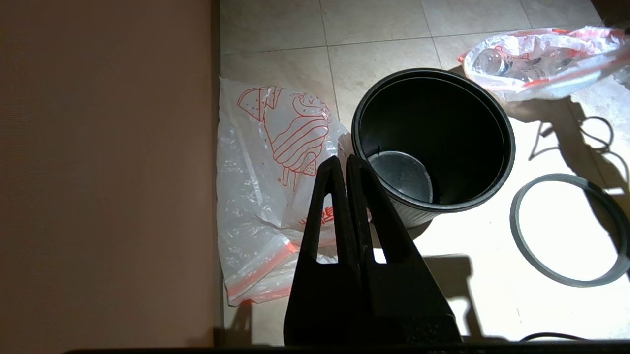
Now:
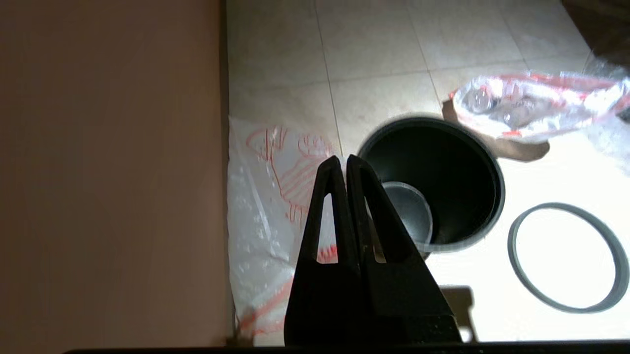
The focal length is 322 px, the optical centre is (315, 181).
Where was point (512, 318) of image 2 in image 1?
[512, 291]
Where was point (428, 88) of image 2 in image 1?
[432, 55]
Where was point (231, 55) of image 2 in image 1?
[223, 16]
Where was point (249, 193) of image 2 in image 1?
[239, 156]
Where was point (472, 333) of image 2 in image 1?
[470, 303]
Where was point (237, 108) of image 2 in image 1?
[229, 71]
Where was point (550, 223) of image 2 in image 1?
[554, 196]
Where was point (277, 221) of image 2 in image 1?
[269, 186]
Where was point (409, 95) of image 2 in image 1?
[411, 61]
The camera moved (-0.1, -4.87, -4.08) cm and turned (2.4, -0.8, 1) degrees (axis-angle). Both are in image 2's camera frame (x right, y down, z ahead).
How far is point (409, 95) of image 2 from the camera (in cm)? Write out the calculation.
Match in image 1: (411, 61)
Lens distortion: small
With the camera's turn undone = (411, 61) rotated by (-2.4, 0.8, -1) degrees = (412, 74)
Disparity in y = 74 - 95 = -21 px
Pixels from centre = 74 - 181 = -107 px
Depth = (focal length * move down - pixels from centre * move ahead) / disparity = (322 * (-4.87) - (-107) * (-4.08)) / (-21) = (-1568.14 - 436.56) / (-21) = -2004.7 / (-21) = 95.5 cm
